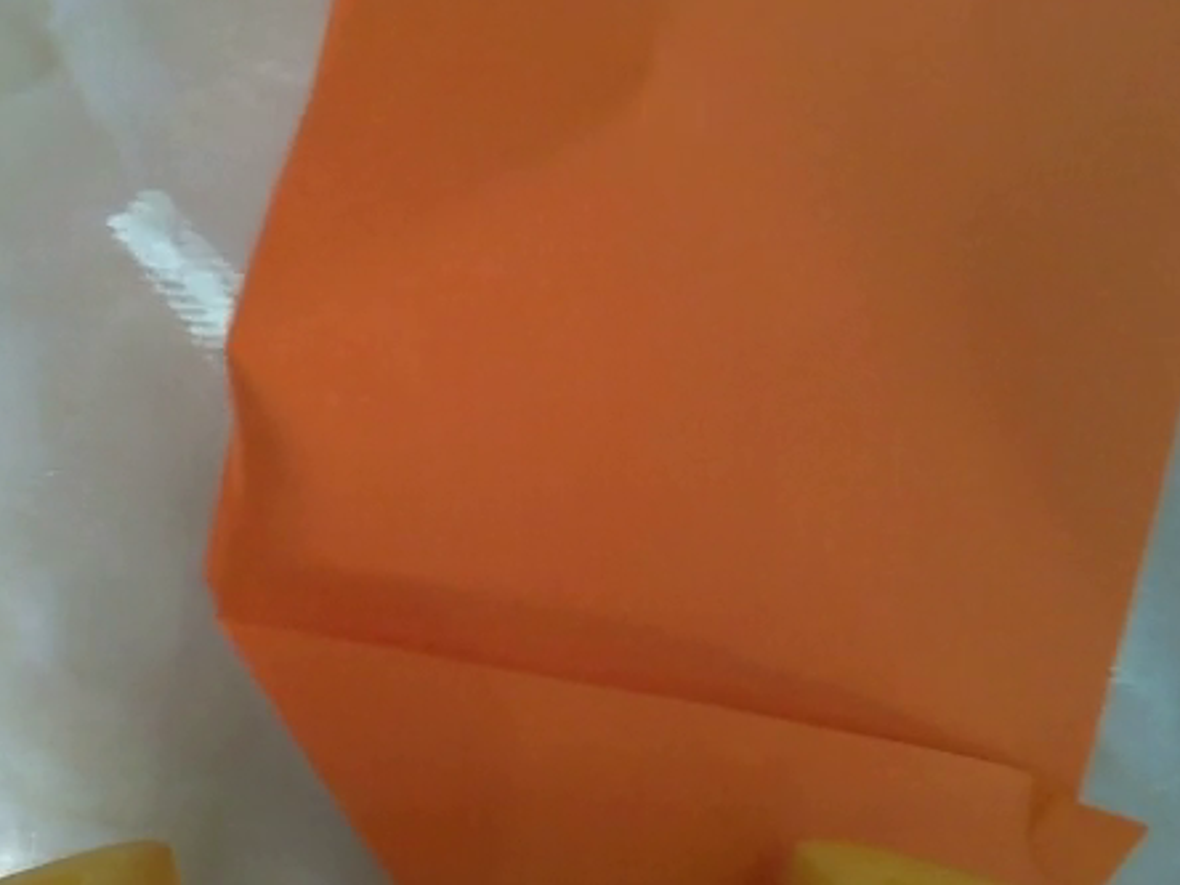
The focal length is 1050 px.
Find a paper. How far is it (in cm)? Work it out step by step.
Position in the image: (718, 325)
Opposite edges: (233, 348), (1146, 525)
Size in pixels = √((1146 - 233)² + (525 - 348)²) = 930 px
True size ≈ 10.0 cm
Depth = focal length × true size / size in pixels = 1050 × 10.0 / 930 = 11.3 cm
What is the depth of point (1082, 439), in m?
0.113
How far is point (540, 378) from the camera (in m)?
0.106
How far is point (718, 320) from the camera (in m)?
0.108
